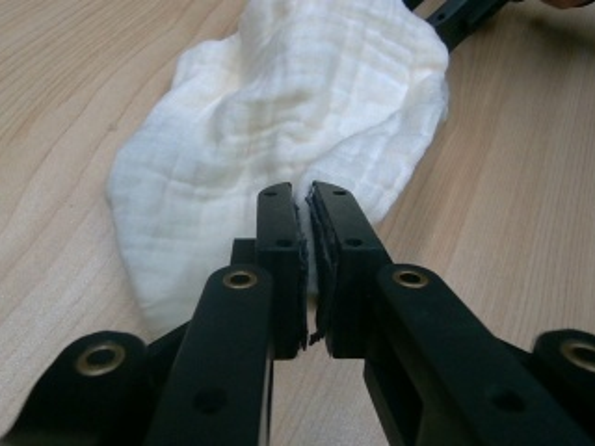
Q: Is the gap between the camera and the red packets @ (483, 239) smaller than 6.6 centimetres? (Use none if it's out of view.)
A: none
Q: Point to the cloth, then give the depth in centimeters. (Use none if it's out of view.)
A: (289, 119), 15.5 centimetres
